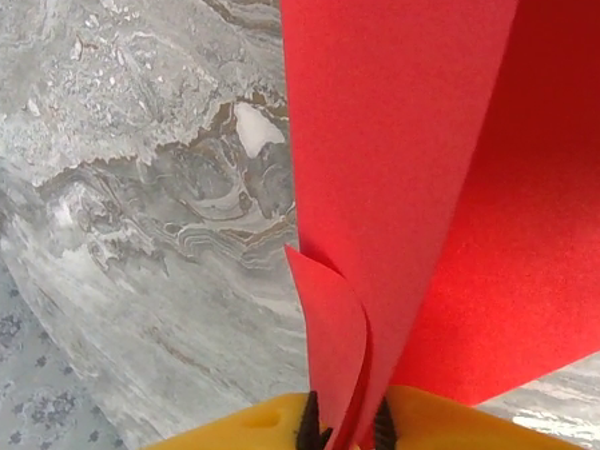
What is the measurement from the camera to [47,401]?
63.6cm

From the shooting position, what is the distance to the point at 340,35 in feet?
0.378

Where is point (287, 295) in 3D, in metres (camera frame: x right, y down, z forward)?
(-0.004, 0.028, 0.206)

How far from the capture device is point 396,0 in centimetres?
10.0

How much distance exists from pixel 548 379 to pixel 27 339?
25.13 inches

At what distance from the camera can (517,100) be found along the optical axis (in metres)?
0.097

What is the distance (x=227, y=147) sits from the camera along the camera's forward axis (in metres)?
0.184

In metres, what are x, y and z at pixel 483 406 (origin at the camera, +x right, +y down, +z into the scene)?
(0.057, 0.056, 0.158)

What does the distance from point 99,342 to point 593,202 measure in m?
0.441

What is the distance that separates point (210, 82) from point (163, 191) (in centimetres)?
7.6

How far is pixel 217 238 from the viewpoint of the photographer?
0.728ft

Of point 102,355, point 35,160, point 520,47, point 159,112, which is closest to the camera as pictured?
point 520,47

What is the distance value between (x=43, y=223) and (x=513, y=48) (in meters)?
0.374

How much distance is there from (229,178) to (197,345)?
0.142 meters

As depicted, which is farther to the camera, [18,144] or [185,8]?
[18,144]

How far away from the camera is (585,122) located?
9.2 centimetres

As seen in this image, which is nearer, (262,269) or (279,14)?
(279,14)

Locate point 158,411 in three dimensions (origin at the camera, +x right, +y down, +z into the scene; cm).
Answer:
(-11.6, 15.4, 44.2)

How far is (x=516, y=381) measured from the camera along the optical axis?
0.134 m

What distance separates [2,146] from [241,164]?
260 millimetres

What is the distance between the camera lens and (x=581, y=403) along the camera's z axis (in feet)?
0.431

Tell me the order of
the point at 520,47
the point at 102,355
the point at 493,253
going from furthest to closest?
the point at 102,355 → the point at 493,253 → the point at 520,47

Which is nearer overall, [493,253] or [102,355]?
[493,253]
